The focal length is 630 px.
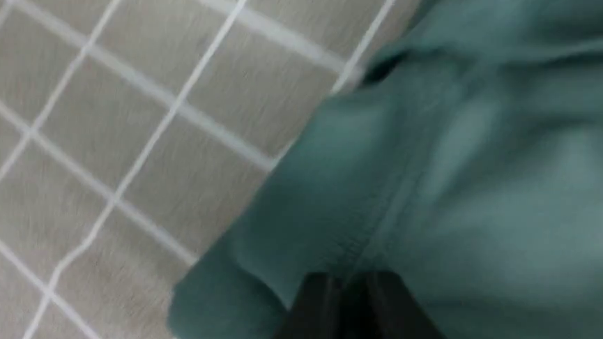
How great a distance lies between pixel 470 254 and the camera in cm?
15.4

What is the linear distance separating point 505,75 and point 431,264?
0.175 feet

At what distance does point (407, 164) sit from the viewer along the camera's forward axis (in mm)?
158

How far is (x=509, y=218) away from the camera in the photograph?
153 millimetres

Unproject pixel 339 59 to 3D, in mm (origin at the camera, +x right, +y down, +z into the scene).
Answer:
(13, -38, 215)

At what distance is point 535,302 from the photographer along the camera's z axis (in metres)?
0.151

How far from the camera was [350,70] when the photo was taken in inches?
8.30

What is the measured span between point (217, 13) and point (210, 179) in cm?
6.5

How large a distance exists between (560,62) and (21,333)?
8.17 inches

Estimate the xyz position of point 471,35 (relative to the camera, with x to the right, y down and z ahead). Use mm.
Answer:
(46, -36, 168)

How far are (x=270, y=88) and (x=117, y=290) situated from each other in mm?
89

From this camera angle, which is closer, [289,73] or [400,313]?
[400,313]

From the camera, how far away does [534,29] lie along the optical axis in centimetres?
16.7

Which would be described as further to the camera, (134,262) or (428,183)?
(134,262)

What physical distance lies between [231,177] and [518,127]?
10.1 centimetres

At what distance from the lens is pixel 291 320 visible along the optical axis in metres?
0.096

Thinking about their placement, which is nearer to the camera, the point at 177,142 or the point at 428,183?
the point at 428,183

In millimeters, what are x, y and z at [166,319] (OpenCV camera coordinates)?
(-40, 45, 194)

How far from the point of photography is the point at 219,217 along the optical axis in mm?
217

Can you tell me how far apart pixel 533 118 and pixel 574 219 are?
2.7 cm

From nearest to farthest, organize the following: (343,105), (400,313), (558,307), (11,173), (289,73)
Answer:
(400,313) < (558,307) < (343,105) < (289,73) < (11,173)

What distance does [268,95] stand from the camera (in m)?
0.223

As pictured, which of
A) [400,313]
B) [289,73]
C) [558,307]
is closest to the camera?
[400,313]
